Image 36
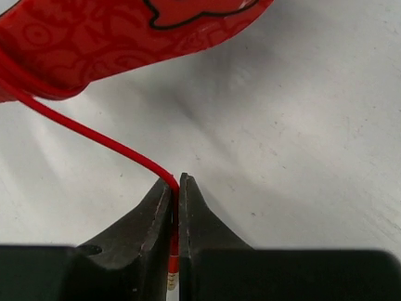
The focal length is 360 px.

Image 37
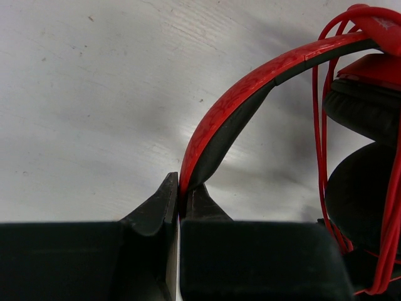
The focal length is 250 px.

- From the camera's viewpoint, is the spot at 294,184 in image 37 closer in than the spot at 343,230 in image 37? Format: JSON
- {"result": false}
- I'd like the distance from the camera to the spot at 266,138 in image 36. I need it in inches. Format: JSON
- {"result_in": 6}
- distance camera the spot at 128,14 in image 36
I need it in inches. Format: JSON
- {"result_in": 4}
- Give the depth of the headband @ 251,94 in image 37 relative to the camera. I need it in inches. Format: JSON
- {"result_in": 4}
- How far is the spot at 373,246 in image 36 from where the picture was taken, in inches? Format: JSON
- {"result_in": 5}
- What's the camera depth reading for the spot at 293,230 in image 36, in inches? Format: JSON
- {"result_in": 6}
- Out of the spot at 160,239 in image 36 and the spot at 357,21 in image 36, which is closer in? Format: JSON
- {"result": "spot at 160,239 in image 36"}
